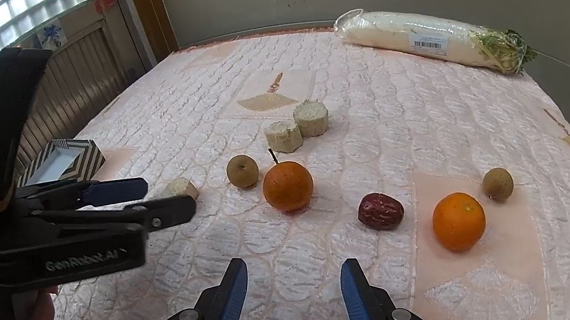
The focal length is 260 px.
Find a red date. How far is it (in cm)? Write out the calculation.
Position in the image: (380, 212)
Opposite edges: (374, 228), (387, 195)
Size in pixels = √((387 − 374)² + (228 − 195)²) = 35 px
Physical size ≈ 2.2 cm
Distance = focal length × physical size ÷ size in pixels = 260 × 2.2 ÷ 35 = 16.3 cm
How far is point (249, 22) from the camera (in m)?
0.640
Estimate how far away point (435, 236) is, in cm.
14.6
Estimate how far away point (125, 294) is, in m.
0.155
